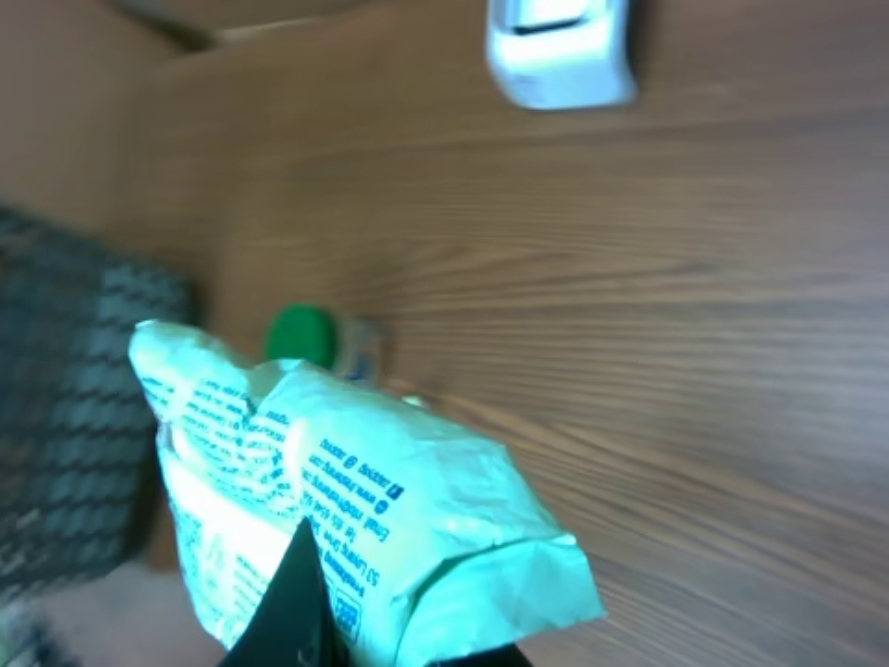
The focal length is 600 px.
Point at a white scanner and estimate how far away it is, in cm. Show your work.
Location: (556, 37)
Endpoints: (488, 54), (626, 54)
Size in the image = 626 − 488 = 138 px
True size ≈ 9.6 cm
Depth = focal length × true size ÷ size in the image = 600 × 9.6 ÷ 138 = 41.7 cm
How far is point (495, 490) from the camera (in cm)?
7.8
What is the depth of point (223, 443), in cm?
11.0
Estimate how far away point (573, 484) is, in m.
0.393
